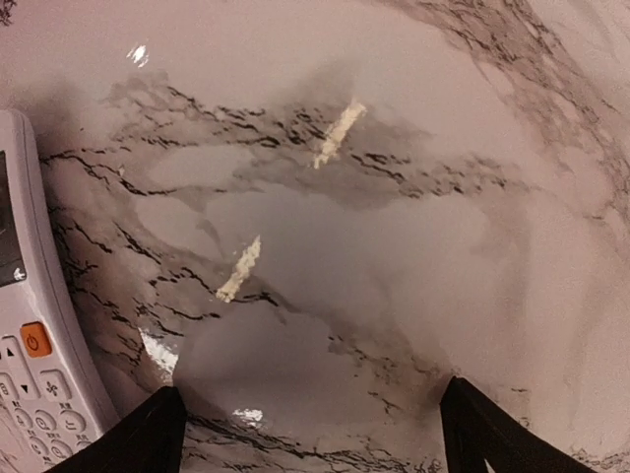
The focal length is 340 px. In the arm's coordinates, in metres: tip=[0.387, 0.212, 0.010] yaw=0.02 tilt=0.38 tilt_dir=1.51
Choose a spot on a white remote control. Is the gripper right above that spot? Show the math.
White remote control: at (53, 393)
Spot straight below the gripper: (314, 402)
Error right in the image ≈ -0.075 m
Error up in the image ≈ 0.008 m
Image right, in the arm's axes = (cos(yaw), sin(yaw)) = (cos(0.02), sin(0.02)) = (1.000, 0.020)
Image up, in the arm's axes = (-sin(yaw), cos(yaw)) = (-0.020, 1.000)
Move = error right × image right + error up × image up = -0.075 × (1.000, 0.020) + 0.008 × (-0.020, 1.000) = (-0.075, 0.007) m
Goal = tip + move = (0.387, 0.212) + (-0.075, 0.007) = (0.312, 0.219) m
Distance to move = √((-0.075)² + 0.007²) = 0.075 m
Lined up (within 0.02 m)? 0.075 ≥ 0.02, so no
